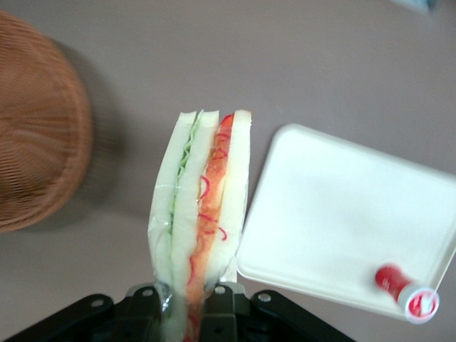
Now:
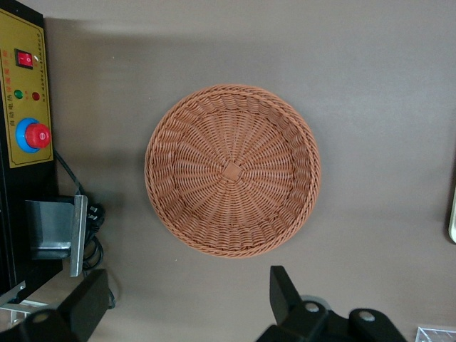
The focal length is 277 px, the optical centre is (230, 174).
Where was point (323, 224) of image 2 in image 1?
[102, 219]
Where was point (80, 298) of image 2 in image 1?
on the gripper
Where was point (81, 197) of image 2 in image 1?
out of view
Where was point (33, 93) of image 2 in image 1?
out of view
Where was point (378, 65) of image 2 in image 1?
[196, 57]
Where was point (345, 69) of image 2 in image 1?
[160, 49]
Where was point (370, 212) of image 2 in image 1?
hidden
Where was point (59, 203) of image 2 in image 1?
out of view
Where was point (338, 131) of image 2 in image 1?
[138, 117]
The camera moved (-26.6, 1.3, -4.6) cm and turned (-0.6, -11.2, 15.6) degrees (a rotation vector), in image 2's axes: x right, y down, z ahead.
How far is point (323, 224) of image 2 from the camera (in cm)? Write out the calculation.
In image 1: (102, 219)
Lens distortion: small
With the camera's turn undone = (102, 219) rotated by (0.6, 11.2, -15.6) degrees = (177, 237)
Parallax in x = 177 - 323 = -146 px
Pixels from centre = 177 - 230 = -53 px
Depth = (focal length * move right - pixels from centre * move ahead) / parallax = (277 * (-26.6) - (-53) * (-4.6)) / (-146) = (-7368.2 - 243.8) / (-146) = -7612 / (-146) = 52.1 cm
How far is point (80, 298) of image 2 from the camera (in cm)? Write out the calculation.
In image 1: it moves with the camera, so can't triangulate
Depth by eye: about 11.3 cm
